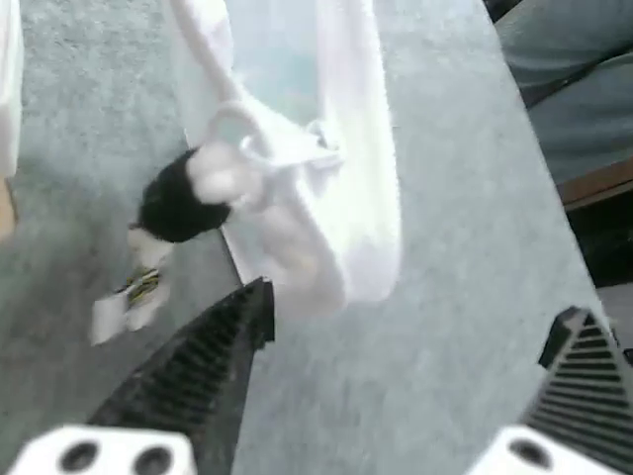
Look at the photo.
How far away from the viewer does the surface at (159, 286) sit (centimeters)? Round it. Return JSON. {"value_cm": 26}
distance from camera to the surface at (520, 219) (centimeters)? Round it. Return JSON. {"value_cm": 46}
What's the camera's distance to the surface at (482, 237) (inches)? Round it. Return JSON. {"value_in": 17}
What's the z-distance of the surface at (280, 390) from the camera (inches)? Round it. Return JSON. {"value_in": 11}
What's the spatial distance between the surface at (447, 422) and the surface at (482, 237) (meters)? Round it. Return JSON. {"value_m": 0.17}
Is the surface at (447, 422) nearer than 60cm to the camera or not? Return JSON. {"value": true}
